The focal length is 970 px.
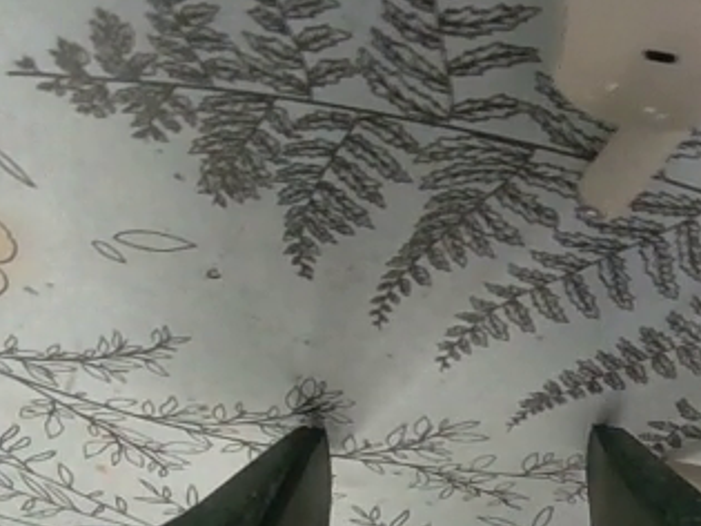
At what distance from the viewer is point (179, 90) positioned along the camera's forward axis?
0.342ft

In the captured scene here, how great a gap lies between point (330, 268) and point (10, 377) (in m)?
0.054

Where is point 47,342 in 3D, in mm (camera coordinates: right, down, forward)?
(-41, 11, 137)

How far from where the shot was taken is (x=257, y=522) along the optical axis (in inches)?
4.00

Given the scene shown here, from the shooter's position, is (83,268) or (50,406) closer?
(83,268)

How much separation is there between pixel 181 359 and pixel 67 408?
0.93 inches

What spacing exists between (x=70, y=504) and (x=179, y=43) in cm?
10.1

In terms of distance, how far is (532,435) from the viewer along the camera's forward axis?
5.76 inches

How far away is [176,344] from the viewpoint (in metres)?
0.136

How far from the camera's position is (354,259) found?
121 millimetres

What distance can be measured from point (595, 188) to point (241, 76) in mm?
40

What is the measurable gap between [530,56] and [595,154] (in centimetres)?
1.5

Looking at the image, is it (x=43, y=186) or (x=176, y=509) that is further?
(x=176, y=509)

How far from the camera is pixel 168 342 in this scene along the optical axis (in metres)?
0.135

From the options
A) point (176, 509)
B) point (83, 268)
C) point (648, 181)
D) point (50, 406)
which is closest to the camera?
point (648, 181)

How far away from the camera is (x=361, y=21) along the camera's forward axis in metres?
0.096

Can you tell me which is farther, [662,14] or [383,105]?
[383,105]

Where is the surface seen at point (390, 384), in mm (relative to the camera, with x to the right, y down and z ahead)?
(6, 18, 139)

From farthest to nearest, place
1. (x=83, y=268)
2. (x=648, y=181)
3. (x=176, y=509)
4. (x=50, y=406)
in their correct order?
(x=176, y=509), (x=50, y=406), (x=83, y=268), (x=648, y=181)

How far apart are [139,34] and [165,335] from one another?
1.88 inches

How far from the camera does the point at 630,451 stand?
12.3 cm

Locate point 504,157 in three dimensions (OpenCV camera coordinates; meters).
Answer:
(0.017, -0.012, 0.107)

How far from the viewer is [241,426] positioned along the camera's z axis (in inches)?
5.91
